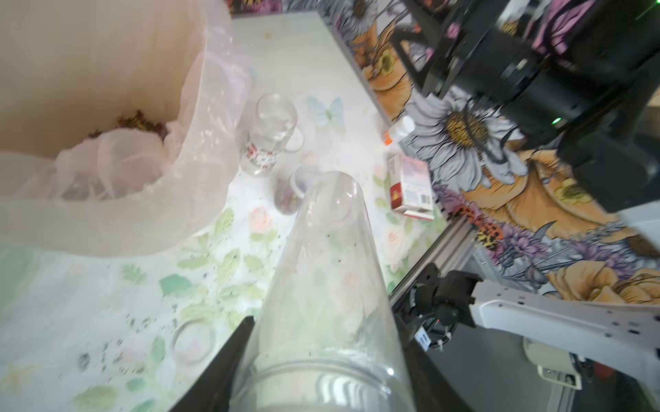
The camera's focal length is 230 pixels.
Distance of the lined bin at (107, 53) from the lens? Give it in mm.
~261 mm.
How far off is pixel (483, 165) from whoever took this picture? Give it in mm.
~621 mm.
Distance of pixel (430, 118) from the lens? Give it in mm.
~673 mm.
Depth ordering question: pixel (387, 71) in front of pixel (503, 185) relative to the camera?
No.
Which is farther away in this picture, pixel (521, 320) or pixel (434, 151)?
Pixel (434, 151).
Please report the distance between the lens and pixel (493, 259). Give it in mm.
~708 mm.
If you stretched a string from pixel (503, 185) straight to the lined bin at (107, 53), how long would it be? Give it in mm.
~805 mm.
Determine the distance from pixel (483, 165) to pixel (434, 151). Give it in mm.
~134 mm.
